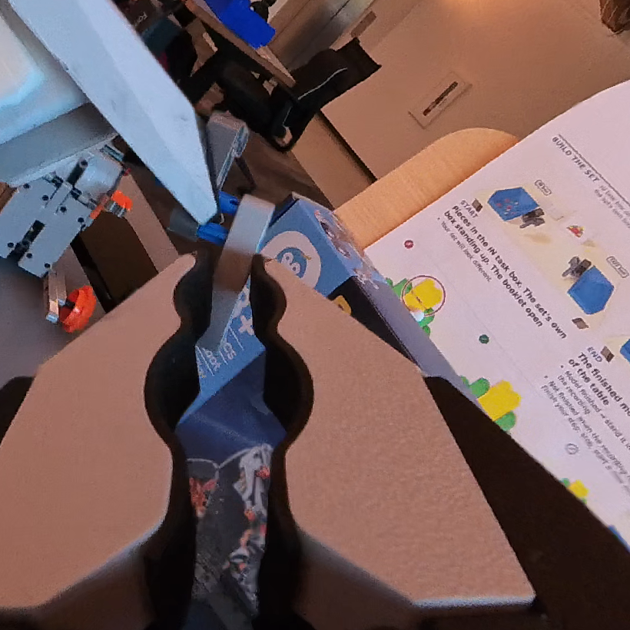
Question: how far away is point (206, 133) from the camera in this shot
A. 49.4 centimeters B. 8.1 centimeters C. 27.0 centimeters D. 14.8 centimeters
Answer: D.

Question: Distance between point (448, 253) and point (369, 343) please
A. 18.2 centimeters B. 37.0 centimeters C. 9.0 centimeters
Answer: B.

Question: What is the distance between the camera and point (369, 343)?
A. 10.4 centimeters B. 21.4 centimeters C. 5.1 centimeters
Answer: A.

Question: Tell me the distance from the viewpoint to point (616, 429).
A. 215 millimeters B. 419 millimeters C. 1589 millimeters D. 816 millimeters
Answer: B.

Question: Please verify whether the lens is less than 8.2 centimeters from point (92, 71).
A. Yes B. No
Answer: B.

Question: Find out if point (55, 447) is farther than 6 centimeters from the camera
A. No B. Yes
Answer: B.

